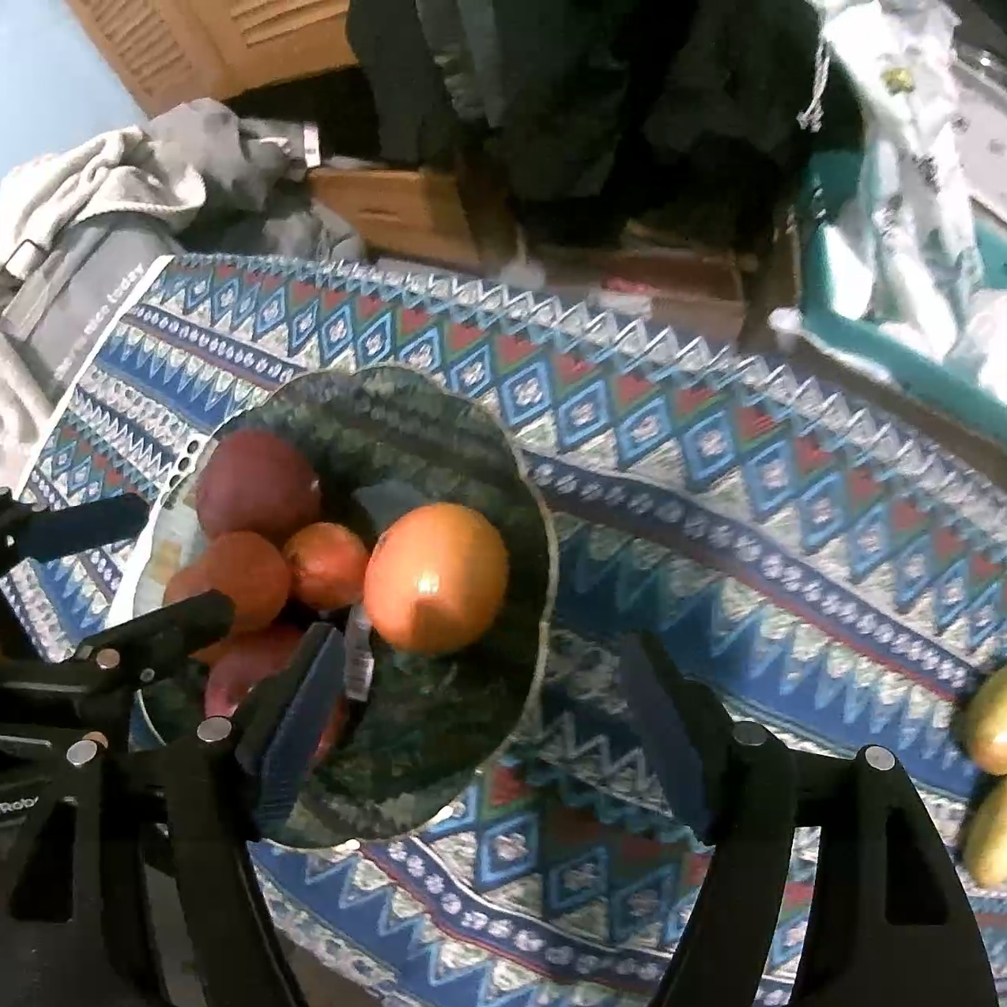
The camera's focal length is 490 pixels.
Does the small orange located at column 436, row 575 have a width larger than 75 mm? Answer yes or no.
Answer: no
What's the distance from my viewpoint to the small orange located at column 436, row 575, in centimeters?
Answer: 19.1 cm
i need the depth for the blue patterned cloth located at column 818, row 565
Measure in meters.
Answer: 0.197 m
